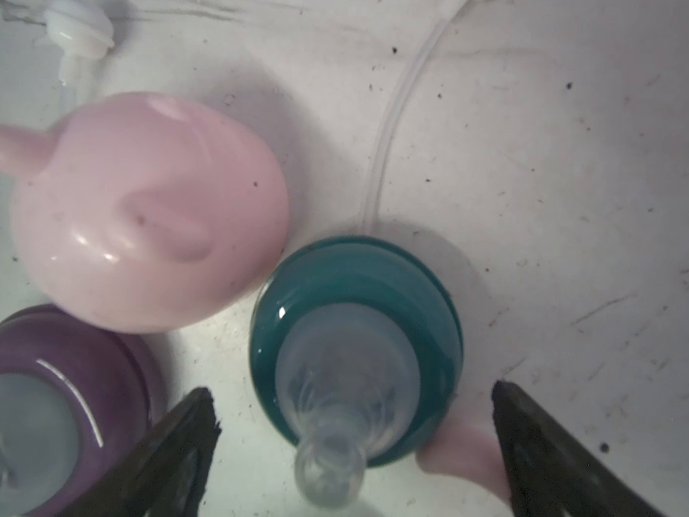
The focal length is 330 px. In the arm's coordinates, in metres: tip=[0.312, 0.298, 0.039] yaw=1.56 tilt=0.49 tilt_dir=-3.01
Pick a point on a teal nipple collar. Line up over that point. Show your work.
Teal nipple collar: pixel (356, 336)
Going straight down, the gripper lands at: (351, 404)
Error right in the image ~ 0.001 m
Error up in the image ~ 0.021 m
Image right, in the arm's axes = (cos(yaw), sin(yaw)) = (cos(1.56), sin(1.56)) = (0.011, 1.000)
Image up, in the arm's axes = (-sin(yaw), cos(yaw)) = (-1.000, 0.011)
Move = error right * image right + error up * image up = 0.001 * (0.011, 1.000) + 0.021 * (-1.000, 0.011) = (-0.021, 0.001) m
Goal = tip + move = (0.312, 0.298) + (-0.021, 0.001) = (0.291, 0.299) m
Length of the move = sqrt((-0.021)**2 + 0.001**2) = 0.021 m
Already lined up (within 0.02 m)? 0.021 >= 0.02, so no
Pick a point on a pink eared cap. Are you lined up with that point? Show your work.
Pink eared cap: pixel (145, 224)
Going straight down, the gripper lands at: (351, 404)
Error right in the image ~ -0.044 m
Error up in the image ~ 0.049 m
Image right, in the arm's axes = (cos(yaw), sin(yaw)) = (cos(1.56), sin(1.56)) = (0.011, 1.000)
Image up, in the arm's axes = (-sin(yaw), cos(yaw)) = (-1.000, 0.011)
Move = error right * image right + error up * image up = -0.044 * (0.011, 1.000) + 0.049 * (-1.000, 0.011) = (-0.049, -0.043) m
Goal = tip + move = (0.312, 0.298) + (-0.049, -0.043) = (0.263, 0.255) m
Length of the move = sqrt((-0.049)**2 + (-0.043)**2) = 0.065 m
Lined up (within 0.02 m)? 0.065 >= 0.02, so no
